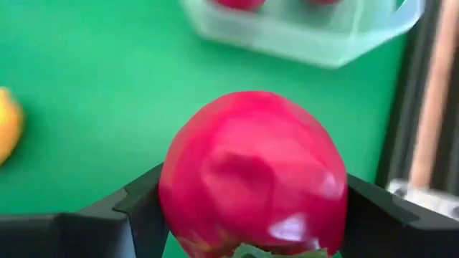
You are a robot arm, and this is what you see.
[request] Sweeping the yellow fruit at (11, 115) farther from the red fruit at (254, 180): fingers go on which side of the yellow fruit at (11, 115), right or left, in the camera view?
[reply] right
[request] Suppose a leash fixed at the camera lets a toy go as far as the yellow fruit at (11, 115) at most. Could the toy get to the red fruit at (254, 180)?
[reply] yes
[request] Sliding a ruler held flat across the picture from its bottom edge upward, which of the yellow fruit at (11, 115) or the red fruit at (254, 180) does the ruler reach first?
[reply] the red fruit
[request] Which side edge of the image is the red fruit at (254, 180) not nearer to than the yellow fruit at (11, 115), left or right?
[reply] left
